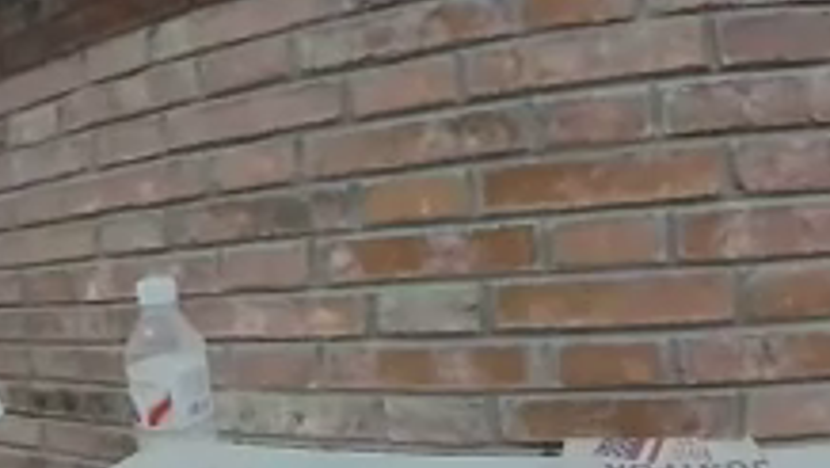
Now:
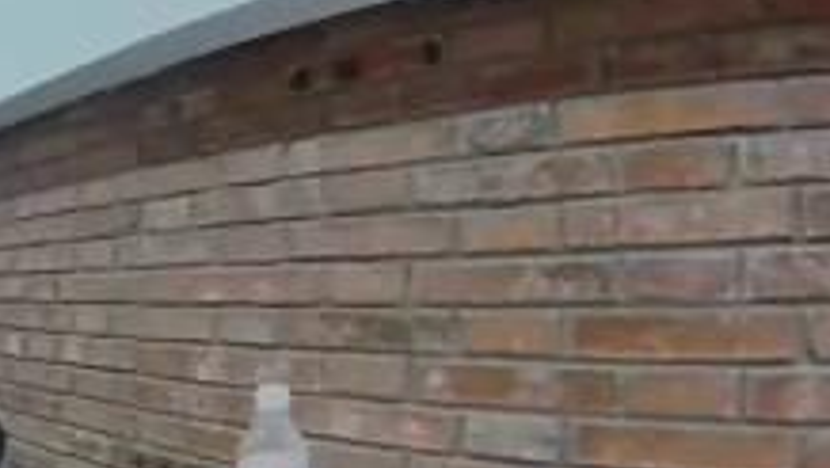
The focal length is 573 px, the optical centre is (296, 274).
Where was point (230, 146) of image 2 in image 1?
[93, 39]
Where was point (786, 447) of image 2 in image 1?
[723, 287]
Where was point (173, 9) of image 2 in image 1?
out of view
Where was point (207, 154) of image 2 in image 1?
[69, 52]
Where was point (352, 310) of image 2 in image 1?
[242, 196]
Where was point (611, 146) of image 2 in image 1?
out of view
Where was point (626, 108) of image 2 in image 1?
out of view
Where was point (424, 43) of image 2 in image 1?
out of view
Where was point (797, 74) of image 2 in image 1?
out of view
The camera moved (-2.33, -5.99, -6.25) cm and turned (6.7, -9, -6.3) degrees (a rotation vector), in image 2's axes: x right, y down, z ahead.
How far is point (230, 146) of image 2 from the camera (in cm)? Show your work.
In image 1: (93, 39)
Lens distortion: too large to triangulate
Depth by eye: about 85.8 cm
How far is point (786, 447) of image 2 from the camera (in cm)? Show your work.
In image 1: (723, 287)
Lens distortion: too large to triangulate
Depth by eye: about 45.6 cm
